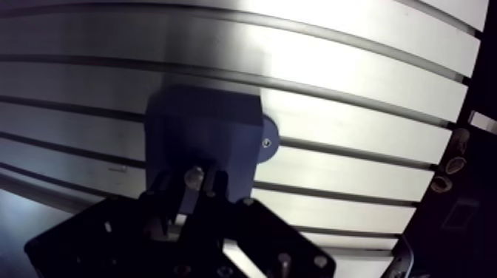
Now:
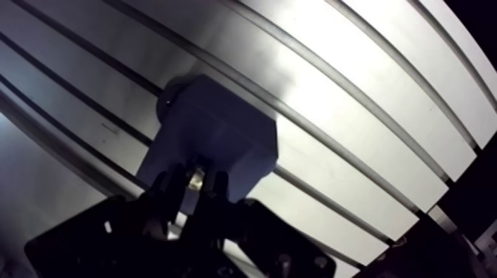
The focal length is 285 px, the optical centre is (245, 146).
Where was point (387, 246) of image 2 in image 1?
[432, 173]
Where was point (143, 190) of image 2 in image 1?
hidden
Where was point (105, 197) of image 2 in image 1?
hidden
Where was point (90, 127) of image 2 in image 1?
[102, 176]
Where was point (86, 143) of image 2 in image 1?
[107, 192]
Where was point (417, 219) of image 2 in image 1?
[450, 132]
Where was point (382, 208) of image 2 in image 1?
[408, 135]
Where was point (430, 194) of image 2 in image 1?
[451, 101]
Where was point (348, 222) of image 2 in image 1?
[380, 163]
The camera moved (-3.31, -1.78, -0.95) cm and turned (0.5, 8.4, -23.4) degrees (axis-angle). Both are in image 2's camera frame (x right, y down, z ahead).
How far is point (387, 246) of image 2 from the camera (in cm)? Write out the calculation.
Same point in image 1: (432, 173)
Lens distortion: too large to triangulate
Depth ≈ 29.4 cm
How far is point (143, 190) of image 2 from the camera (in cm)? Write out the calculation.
Same point in image 1: hidden, so can't triangulate
Depth ≈ 28.9 cm
